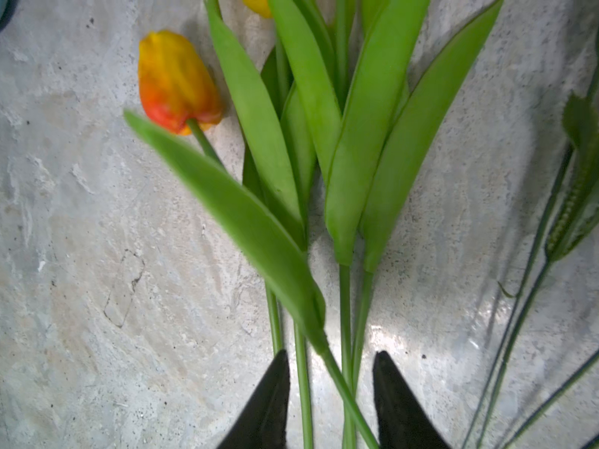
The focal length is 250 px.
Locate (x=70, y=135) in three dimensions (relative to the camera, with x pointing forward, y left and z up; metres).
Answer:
(0.196, 0.158, 0.058)

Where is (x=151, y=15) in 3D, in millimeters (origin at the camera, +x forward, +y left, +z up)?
(161, 88, 117)

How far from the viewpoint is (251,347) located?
0.157 meters

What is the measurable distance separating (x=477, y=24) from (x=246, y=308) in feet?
0.564

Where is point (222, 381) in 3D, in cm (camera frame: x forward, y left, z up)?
(16.8, 4.8, -9.3)

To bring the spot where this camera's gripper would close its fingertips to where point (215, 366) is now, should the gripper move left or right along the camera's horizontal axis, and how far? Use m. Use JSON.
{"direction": "left", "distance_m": 0.064}

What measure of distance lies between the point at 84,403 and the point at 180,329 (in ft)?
0.392

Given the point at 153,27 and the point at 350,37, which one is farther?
the point at 153,27

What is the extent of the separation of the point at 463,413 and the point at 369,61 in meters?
0.155

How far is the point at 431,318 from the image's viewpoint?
0.381 feet

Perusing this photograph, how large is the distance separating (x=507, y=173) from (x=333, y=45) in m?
0.092

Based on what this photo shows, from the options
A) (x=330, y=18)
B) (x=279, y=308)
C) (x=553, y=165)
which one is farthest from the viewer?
(x=279, y=308)

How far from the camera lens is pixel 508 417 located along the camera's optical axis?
10.7cm

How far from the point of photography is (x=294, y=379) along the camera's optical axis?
0.148 metres

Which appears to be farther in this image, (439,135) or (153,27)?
(153,27)

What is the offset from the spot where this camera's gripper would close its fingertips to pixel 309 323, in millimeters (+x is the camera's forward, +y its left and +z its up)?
(1, 8, 15)

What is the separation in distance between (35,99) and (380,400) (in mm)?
285

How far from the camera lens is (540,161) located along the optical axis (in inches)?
3.69

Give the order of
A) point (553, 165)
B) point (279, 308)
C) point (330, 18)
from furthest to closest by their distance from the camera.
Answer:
1. point (279, 308)
2. point (330, 18)
3. point (553, 165)

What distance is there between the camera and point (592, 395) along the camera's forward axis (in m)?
0.094

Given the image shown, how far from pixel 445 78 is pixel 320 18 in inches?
2.20

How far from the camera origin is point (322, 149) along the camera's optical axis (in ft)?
0.346

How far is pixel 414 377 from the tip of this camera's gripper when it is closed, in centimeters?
5.8

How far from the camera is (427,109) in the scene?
0.098 m

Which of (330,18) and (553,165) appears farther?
(330,18)

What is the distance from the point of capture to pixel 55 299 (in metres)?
0.219

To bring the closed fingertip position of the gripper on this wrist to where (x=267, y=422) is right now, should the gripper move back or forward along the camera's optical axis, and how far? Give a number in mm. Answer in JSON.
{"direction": "back", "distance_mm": 30}
